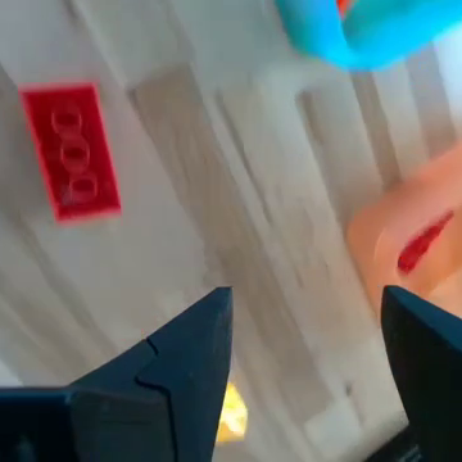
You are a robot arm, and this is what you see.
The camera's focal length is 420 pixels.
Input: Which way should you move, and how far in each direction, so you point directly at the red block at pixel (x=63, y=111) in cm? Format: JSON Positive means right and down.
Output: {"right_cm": -10.9, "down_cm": -4.1}
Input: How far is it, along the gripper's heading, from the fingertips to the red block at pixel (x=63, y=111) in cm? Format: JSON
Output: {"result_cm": 10.4}
